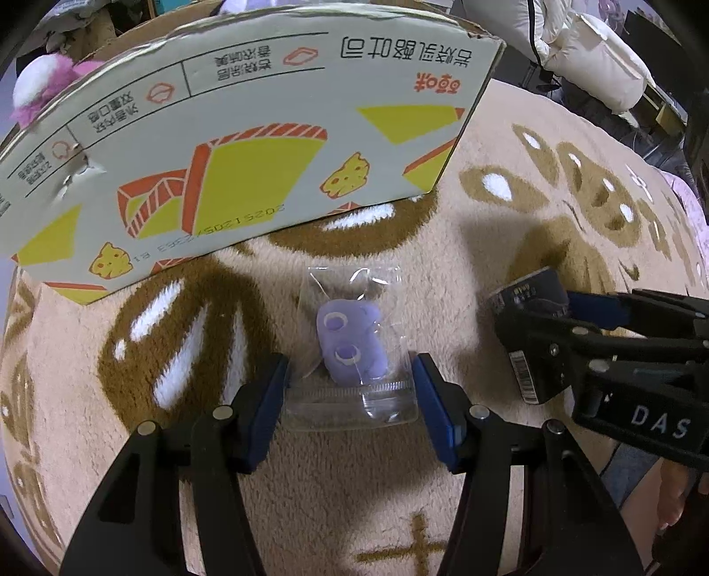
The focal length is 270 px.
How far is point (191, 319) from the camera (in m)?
0.122
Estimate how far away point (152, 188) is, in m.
0.078
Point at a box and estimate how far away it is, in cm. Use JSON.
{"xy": [227, 130], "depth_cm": 7.4}
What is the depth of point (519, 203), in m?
0.175
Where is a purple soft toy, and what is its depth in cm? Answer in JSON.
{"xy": [353, 351], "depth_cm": 11.8}
